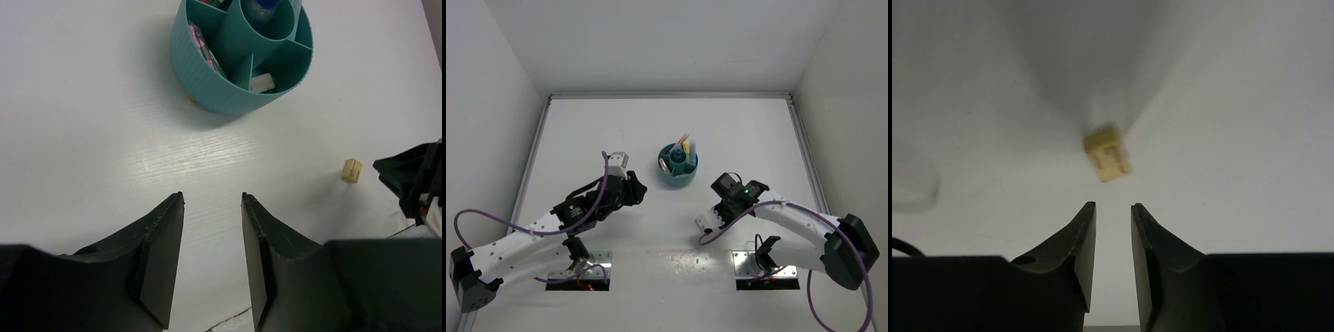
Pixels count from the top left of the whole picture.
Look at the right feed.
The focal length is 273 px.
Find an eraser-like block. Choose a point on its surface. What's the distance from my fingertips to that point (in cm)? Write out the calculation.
Where the fingertips would meet: pixel (1112, 209), depth ≈ 14.9 cm
Eraser-like block: pixel (1107, 153), depth ≈ 17.1 cm
Ahead = object depth - fingertip depth = 17.1 - 14.9 = 2.2 cm
Right of the fingertips ≈ -0.4 cm
Down from the fingertips ≈ -3.1 cm
Distance = sqrt(ahead^2 + right^2 + down^2) = sqrt(2.2^2 + (-0.4)^2 + (-3.1)^2) = 3.8 cm
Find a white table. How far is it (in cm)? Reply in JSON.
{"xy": [1237, 104], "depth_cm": 17.3}
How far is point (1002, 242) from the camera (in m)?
0.236
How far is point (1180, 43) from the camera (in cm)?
13.9
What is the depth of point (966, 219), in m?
0.207
